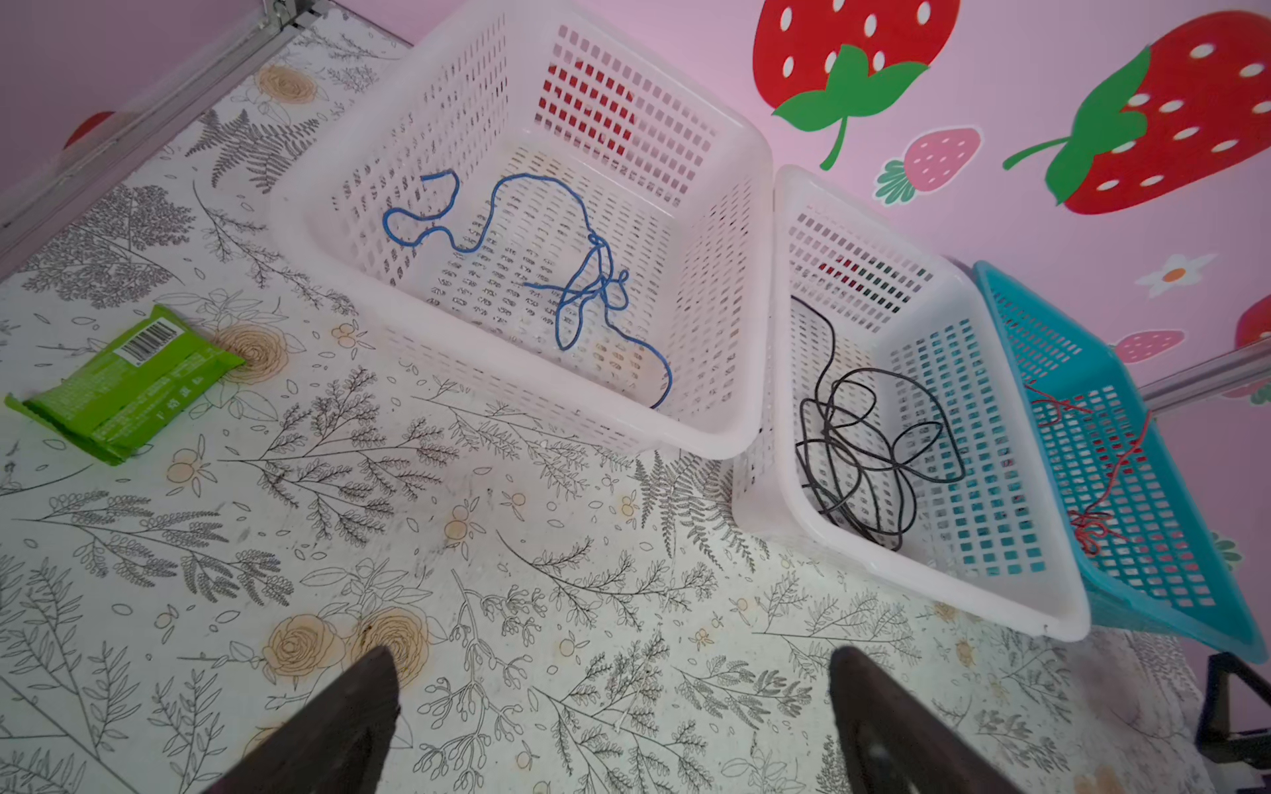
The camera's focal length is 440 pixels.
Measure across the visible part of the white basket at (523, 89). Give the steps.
Physical size: about 26.6 cm
Edge pixels: (363, 98), (763, 361)
Size in pixels = sqrt((763 - 363)^2 + (361 - 98)^2) = 479 px
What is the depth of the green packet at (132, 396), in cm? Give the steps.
Physical size: about 4.8 cm
Edge pixels: (104, 349), (155, 434)
Size in pixels = sqrt((155 - 104)^2 + (434 - 349)^2) = 99 px
Depth = focal length * physical size / size in pixels = 440 * 4.8 / 99 = 21.3 cm
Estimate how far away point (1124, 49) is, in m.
0.389
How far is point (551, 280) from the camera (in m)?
0.373
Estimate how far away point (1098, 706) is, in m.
0.431
